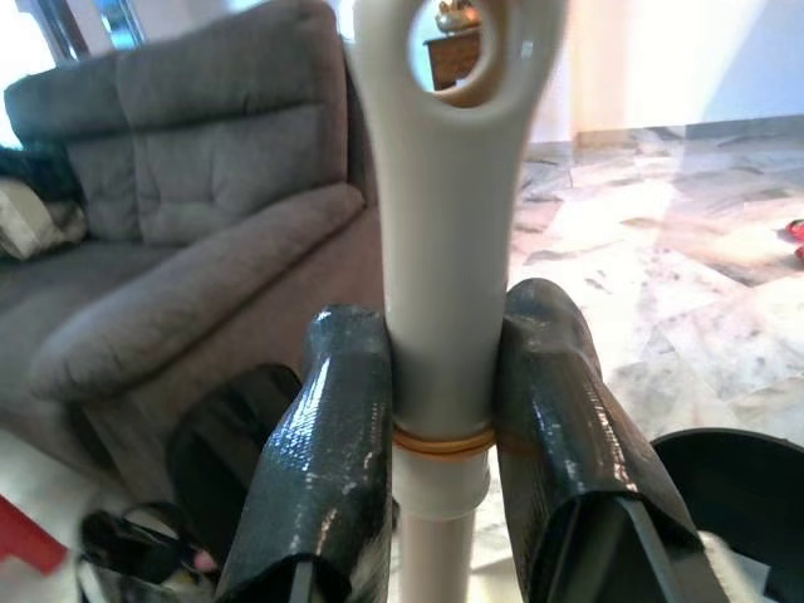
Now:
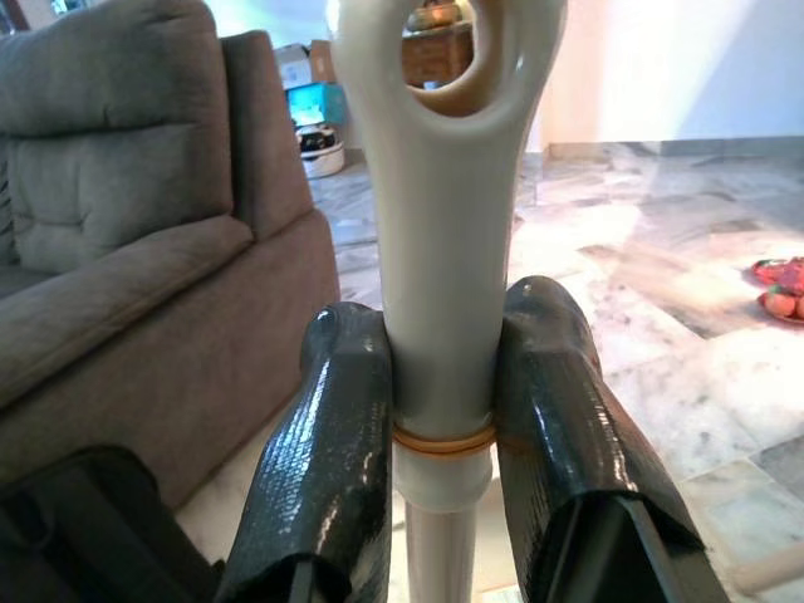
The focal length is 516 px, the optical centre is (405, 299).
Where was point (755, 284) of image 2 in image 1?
[791, 241]
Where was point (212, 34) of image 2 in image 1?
[335, 31]
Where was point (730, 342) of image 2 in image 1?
[773, 288]
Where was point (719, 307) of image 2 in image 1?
[759, 261]
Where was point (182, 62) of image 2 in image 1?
[316, 53]
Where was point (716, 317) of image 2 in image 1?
[758, 269]
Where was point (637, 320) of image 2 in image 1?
[685, 276]
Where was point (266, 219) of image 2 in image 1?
[374, 186]
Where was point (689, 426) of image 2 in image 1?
[745, 354]
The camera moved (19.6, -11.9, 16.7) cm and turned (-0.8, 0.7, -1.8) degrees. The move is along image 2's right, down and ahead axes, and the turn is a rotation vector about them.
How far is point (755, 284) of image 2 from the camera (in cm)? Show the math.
Same point in image 1: (791, 241)
Lens distortion: small
Corrected for the turn = (791, 241) rotated by (0.8, -0.7, 1.8) degrees = (784, 246)
Disparity in y = 246 - 284 = -38 px
Pixels from centre = 246 - 299 = -53 px
Depth = (focal length * move down - pixels from centre * move ahead) / disparity = (516 * (-11.9) - (-53) * 16.7) / (-38) = (-6140.4 - (-885.1)) / (-38) = -5255.3 / (-38) = 138.3 cm
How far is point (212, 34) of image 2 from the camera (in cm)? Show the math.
Same point in image 1: (335, 31)
Lens distortion: small
Corrected for the turn = (335, 31) rotated by (0.8, -0.7, 1.8) degrees = (337, 19)
Disparity in x = 337 - 212 = 125 px
Pixels from centre = 337 - 405 = -68 px
Depth = (focal length * move right - pixels from centre * move ahead) / disparity = (516 * 19.6 - (-68) * 16.7) / 125 = (10113.6 - (-1135.6)) / 125 = 11249.2 / 125 = 90.0 cm
